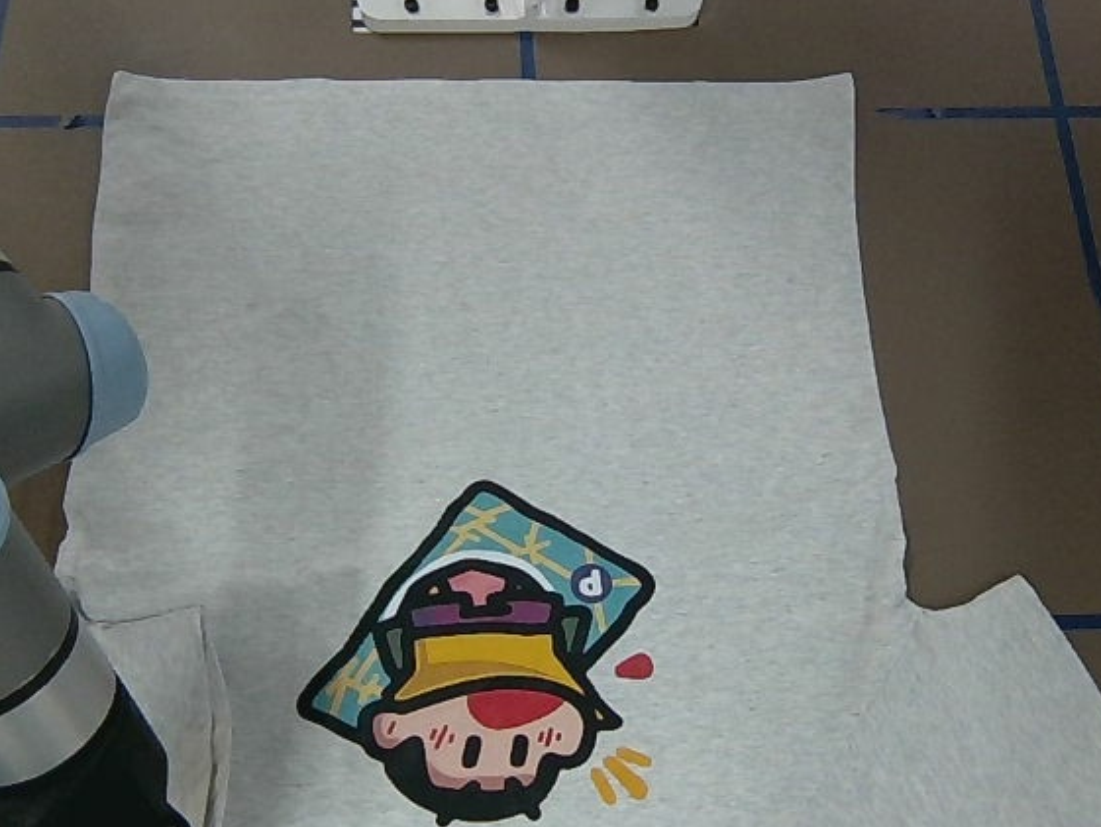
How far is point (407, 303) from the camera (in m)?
0.925
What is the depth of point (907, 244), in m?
0.968
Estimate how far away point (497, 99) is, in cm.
100.0
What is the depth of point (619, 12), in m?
1.024
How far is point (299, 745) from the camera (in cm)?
79.2
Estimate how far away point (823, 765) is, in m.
0.806
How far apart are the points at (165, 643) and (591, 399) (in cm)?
30.6
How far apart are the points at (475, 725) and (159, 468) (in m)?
0.266
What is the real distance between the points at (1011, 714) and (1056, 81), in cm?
50.0
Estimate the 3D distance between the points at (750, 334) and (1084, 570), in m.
0.267
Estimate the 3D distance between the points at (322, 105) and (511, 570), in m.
0.386
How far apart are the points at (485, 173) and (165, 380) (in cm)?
26.6
